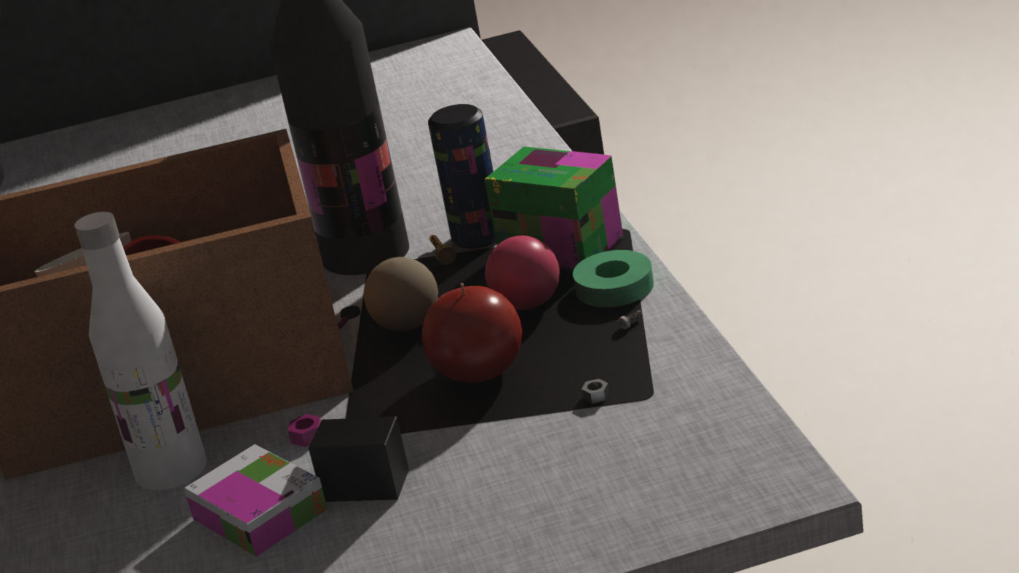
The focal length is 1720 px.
Please tell me the depth of the box at (x=255, y=499) as seen from the camera. (in cm) No need to be exact. Don't use digits.
one hundred thirty centimetres
When you look at this picture and think about how far things are from the camera, which would you say is nearer, the bolt at (x=442, y=251) or pixel (x=272, y=251)?
pixel (x=272, y=251)
Guess how far the bottle at (x=138, y=364) is from the lens. (in cm) No need to be exact. Don't use digits.
one hundred thirty-three centimetres
Distance of the box at (x=255, y=499) relative to the bottle at (x=138, y=364) in cm? No need to be exact. Don't use digits.
fourteen centimetres
Depth estimate for pixel (x=191, y=202), please. (in cm) No need to be exact. Don't use digits.
one hundred fifty-seven centimetres
Less than 75 centimetres from the camera: is that where pixel (x=292, y=429) is?
nope
If I'm looking through this camera, how far away is pixel (x=365, y=265) in cm? No need to be exact. Don't use digits.
one hundred sixty-six centimetres
Pixel (x=151, y=170) is how far from the camera in cm? No need to be exact. Don't use digits.
one hundred fifty-five centimetres
